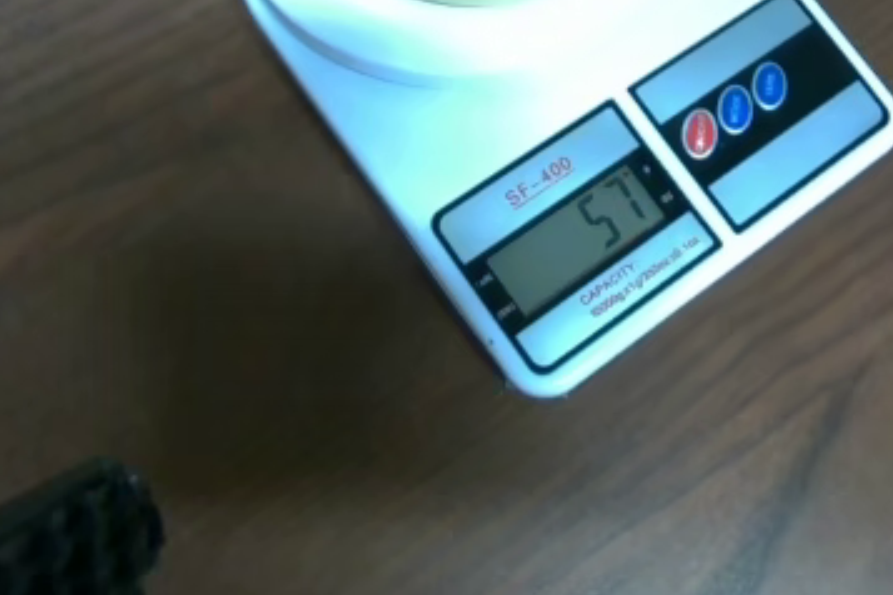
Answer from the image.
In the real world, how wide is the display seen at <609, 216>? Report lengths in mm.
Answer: The display seen at <609, 216>: about 20 mm.
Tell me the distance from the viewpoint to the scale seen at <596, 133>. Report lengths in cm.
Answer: The depth is 24.5 cm.
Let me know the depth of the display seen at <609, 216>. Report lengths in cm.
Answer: Maybe 23.9 cm.
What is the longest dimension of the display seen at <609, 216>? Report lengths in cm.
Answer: Roughly 5.1 cm.
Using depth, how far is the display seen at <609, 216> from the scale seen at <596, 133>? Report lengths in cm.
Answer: I'd say 2.6 cm.
